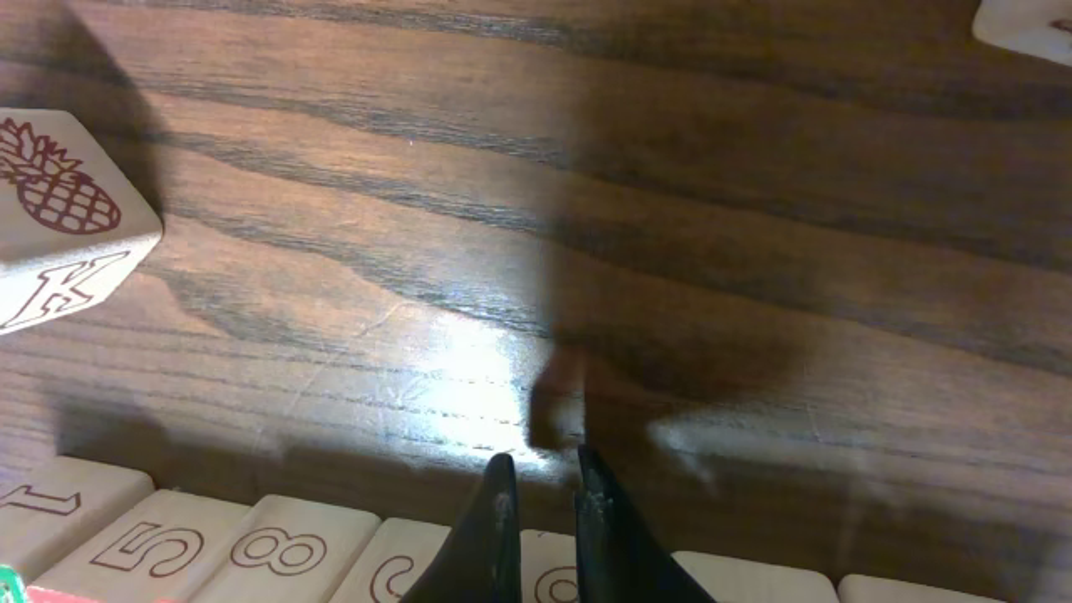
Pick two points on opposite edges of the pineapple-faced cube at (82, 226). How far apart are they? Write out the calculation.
Real size ≈ 3.7 cm
Edge pixels: (82, 124), (82, 310)
Size in pixels = 310 - 124 = 186 px
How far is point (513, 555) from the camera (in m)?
0.079
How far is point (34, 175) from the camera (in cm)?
9.2
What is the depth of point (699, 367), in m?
0.094
